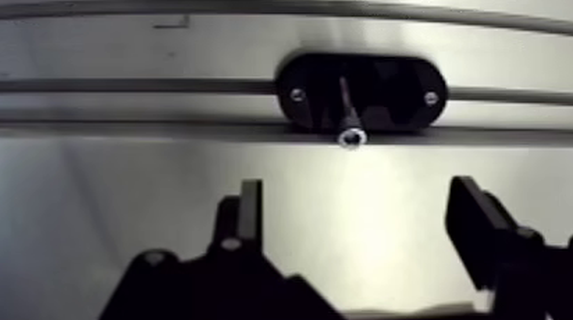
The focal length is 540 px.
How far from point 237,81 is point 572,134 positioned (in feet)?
0.782

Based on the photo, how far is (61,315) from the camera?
0.396 metres

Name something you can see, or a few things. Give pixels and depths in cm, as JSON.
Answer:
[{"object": "small black oval holder", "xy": [362, 93], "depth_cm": 30.0}]

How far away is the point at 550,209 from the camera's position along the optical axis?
14.18 inches

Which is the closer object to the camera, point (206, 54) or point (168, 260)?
point (168, 260)

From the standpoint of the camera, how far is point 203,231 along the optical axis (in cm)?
35.7

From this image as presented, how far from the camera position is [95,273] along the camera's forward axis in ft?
1.223

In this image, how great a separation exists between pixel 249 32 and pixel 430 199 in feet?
0.532

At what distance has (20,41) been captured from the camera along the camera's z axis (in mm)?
294

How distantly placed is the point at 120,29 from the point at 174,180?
0.101 m

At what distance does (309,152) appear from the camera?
0.328 meters

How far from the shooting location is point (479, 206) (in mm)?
151

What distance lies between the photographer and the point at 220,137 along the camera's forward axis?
324mm

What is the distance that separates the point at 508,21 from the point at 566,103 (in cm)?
7.9

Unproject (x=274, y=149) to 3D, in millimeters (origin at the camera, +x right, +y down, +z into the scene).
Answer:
(-7, -6, 325)

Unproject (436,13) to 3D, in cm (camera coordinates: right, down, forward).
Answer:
(9.0, -8.7, 30.4)

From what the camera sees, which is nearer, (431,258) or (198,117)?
(198,117)
